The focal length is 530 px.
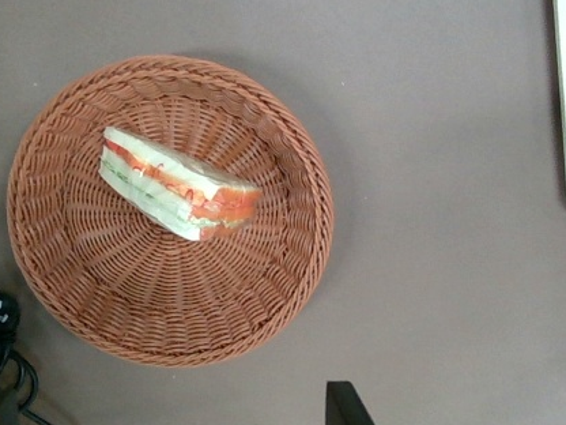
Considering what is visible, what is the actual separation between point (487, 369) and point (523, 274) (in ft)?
0.378

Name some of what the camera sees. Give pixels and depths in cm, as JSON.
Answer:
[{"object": "reddish-brown woven basket", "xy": [79, 289], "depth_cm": 49.8}, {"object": "sandwich", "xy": [177, 184], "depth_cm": 45.3}]

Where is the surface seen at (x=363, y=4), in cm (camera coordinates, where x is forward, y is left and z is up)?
(48.2, -7.2, 18.7)

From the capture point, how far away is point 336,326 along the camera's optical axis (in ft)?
1.861

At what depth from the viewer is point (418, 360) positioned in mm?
586

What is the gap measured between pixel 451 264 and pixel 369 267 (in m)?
0.085

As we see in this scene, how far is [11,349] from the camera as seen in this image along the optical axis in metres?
0.523

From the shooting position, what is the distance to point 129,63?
1.415 ft

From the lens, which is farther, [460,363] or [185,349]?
[460,363]

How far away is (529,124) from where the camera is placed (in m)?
0.524

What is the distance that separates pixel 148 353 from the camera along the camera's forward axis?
49.7 centimetres

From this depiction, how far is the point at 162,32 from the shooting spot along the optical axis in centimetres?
47.3

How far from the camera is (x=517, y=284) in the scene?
56.9cm

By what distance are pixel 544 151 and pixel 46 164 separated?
1.548 feet

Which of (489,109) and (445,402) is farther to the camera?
(445,402)

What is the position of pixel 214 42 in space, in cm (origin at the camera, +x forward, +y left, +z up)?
(47.9, 6.3, 15.5)

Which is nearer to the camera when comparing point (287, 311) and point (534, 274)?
point (287, 311)

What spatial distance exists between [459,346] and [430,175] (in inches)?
7.71
